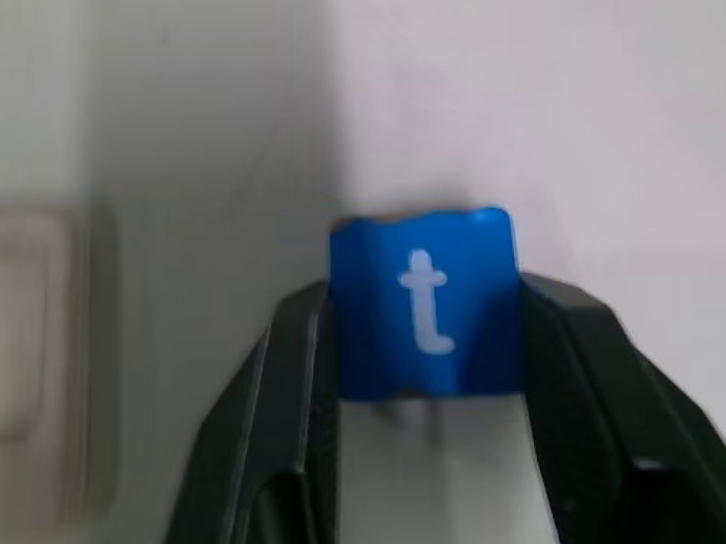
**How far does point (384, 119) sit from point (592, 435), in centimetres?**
7.5 centimetres.

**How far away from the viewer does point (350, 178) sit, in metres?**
0.115 metres.

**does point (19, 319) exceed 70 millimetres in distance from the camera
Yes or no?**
Yes.

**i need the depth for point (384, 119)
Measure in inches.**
4.6 inches.

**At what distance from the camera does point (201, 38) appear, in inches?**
4.7 inches.

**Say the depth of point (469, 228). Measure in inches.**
3.7 inches.

